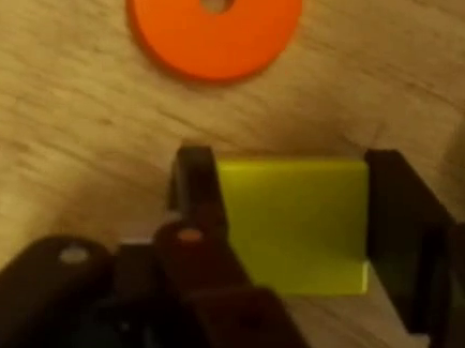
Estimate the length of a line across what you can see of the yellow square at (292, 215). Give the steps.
Real span: about 2.9 cm
Opposite edges: (292, 160), (292, 294)
Span in the image = 294 - 160 = 134 px
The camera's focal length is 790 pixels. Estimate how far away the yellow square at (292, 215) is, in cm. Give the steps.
Distance from the camera = focal length * real span / span in the image = 790 * 2.9 / 134 = 17.1 cm
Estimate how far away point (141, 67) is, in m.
0.170
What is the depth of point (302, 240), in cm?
16.4
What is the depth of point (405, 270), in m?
0.146
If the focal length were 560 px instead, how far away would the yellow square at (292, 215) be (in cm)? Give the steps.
Distance from the camera = focal length * real span / span in the image = 560 * 2.9 / 134 = 12.1 cm
